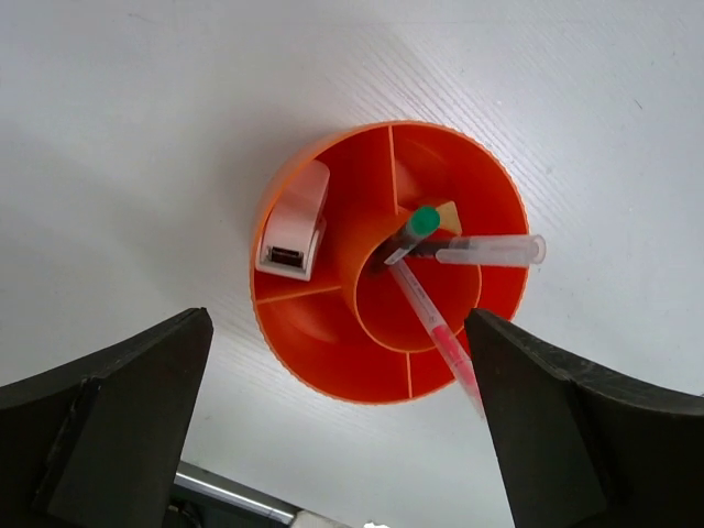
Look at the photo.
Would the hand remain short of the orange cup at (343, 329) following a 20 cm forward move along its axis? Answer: no
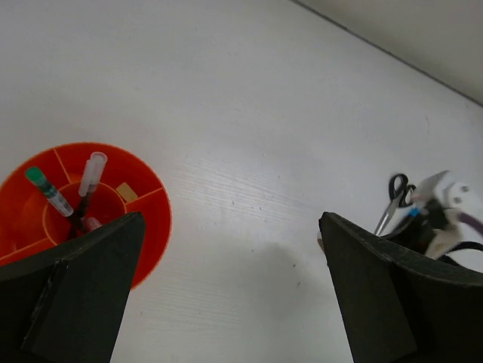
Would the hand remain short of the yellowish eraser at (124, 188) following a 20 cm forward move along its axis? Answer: no
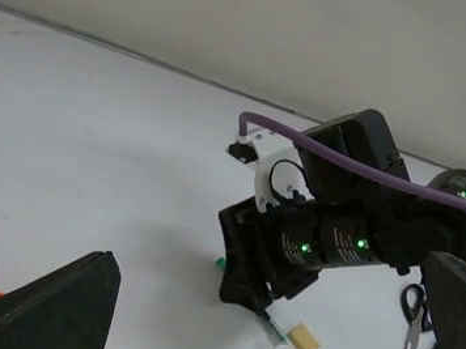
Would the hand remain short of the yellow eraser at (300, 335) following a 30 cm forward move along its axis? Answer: no
